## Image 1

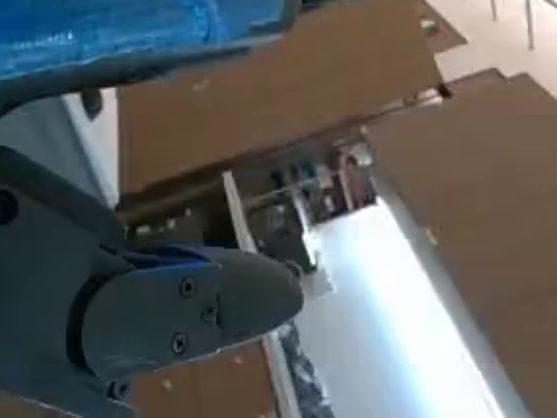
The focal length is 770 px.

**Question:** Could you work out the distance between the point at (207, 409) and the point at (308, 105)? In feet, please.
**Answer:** 6.0 ft

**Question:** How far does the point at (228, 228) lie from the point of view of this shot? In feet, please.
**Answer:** 11.8 ft

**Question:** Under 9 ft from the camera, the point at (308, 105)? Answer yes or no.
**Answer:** No

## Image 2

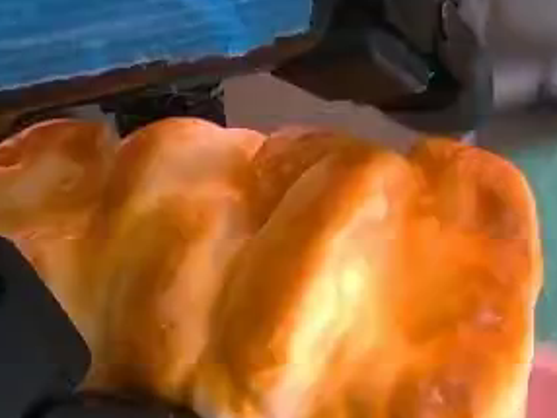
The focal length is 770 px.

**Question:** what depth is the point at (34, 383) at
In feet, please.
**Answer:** 0.3 ft

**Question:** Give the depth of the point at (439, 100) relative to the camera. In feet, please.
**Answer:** 0.4 ft

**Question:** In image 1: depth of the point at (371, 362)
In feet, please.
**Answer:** 10.0 ft

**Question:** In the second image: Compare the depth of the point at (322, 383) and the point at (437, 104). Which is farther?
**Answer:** The point at (437, 104)

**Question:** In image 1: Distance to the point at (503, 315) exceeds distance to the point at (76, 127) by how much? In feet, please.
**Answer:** 5.3 ft

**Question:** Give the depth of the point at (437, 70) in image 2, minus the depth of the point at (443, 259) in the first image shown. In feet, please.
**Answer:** -9.3 ft

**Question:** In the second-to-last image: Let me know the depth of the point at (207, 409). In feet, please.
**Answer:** 8.7 ft

